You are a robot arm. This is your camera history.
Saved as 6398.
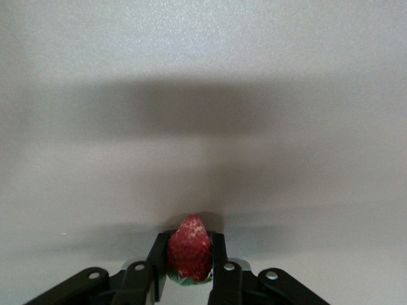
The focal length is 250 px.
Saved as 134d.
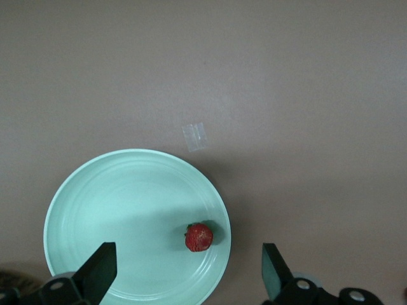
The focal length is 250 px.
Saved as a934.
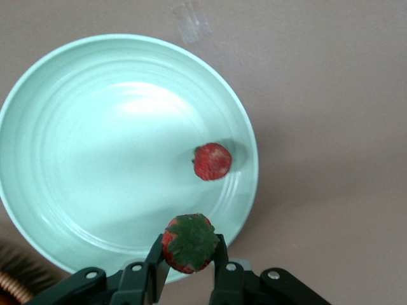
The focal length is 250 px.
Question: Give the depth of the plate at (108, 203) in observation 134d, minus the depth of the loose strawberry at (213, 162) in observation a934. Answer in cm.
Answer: 9.7cm

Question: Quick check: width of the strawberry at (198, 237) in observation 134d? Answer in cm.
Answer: 3.0cm

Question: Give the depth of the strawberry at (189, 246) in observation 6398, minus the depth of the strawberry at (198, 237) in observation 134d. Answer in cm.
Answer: -12.9cm

